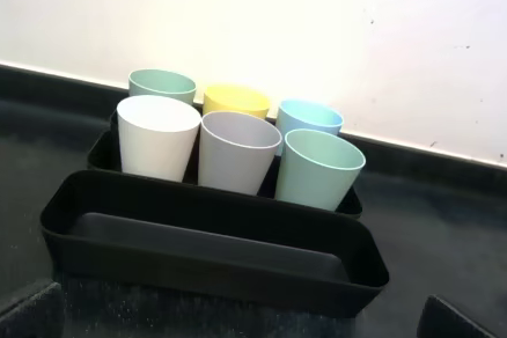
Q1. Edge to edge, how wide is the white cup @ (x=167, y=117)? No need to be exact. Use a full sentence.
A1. The white cup @ (x=167, y=117) has a width of 66 mm.

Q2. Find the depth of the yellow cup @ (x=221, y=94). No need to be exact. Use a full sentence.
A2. The yellow cup @ (x=221, y=94) has a depth from the camera of 445 mm.

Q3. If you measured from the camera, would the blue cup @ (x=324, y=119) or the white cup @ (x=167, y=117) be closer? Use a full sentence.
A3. In this photo, of the blue cup @ (x=324, y=119) and the white cup @ (x=167, y=117), the one closer to the camera is the white cup.

